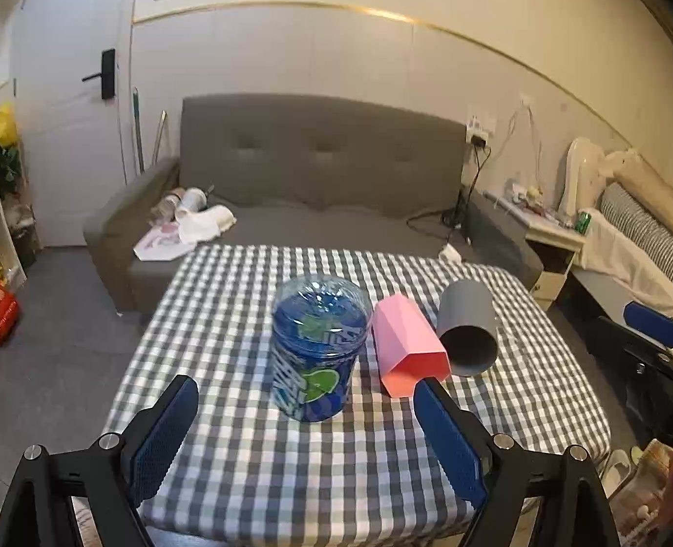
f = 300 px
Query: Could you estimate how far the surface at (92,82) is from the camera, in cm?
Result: From the lens, the surface at (92,82) is about 82.3 cm away.
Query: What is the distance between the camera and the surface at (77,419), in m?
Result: The depth of the surface at (77,419) is 0.557 m.
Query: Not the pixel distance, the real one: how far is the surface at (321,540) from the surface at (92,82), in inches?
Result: The real-world distance between the surface at (321,540) and the surface at (92,82) is approximately 66.4 in.
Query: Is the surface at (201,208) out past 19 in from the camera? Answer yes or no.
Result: Yes.
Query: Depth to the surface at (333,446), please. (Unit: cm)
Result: The distance from the camera to the surface at (333,446) is 21.3 cm.
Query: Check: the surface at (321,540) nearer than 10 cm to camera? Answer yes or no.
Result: No.
